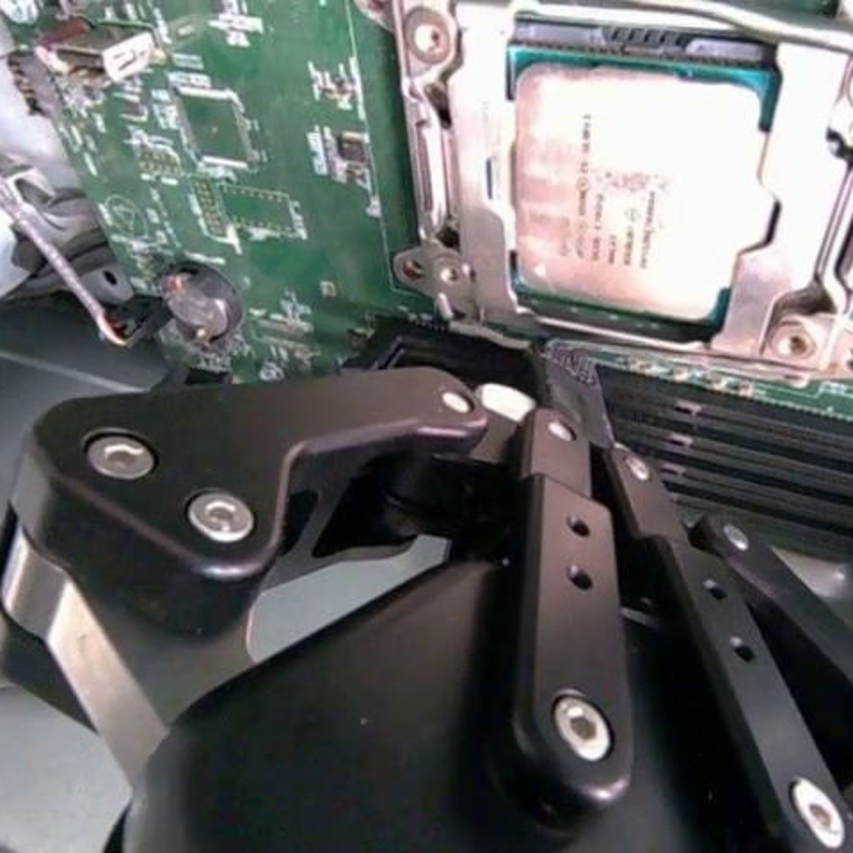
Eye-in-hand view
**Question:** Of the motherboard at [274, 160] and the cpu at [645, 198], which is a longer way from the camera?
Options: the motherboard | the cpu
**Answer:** the motherboard

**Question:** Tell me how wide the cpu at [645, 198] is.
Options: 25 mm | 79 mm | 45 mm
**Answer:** 45 mm

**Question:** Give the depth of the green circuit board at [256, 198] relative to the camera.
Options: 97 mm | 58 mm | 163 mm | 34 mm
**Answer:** 163 mm

